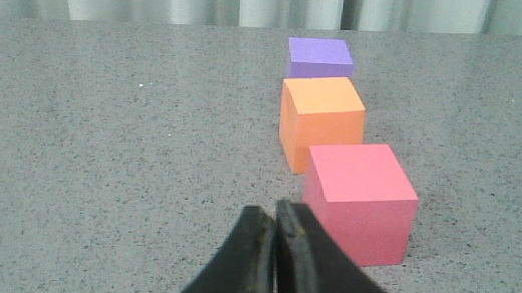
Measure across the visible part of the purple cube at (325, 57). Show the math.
Actual span: about 6.2 cm
Edges: (288, 57), (350, 57)
Span in the image = 350 - 288 = 62 px
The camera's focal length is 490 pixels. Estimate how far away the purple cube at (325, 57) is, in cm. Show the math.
Depth = focal length * actual span / span in the image = 490 * 6.2 / 62 = 49.0 cm
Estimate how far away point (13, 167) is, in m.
0.405
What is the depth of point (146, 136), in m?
0.452
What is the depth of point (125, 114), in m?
0.482
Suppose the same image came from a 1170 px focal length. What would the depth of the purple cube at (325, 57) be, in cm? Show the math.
Depth = focal length * actual span / span in the image = 1170 * 6.2 / 62 = 117.0 cm
